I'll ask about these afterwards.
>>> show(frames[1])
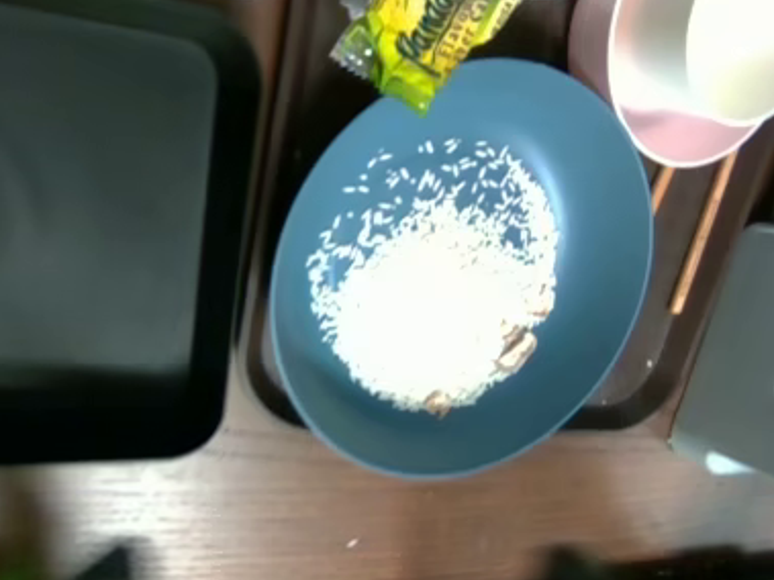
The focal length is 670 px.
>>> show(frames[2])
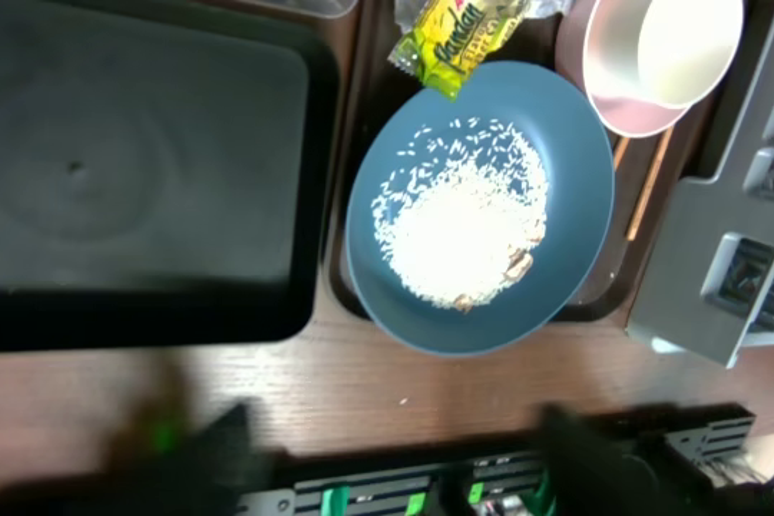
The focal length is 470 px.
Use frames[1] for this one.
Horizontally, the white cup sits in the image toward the right.
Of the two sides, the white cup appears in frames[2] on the right.
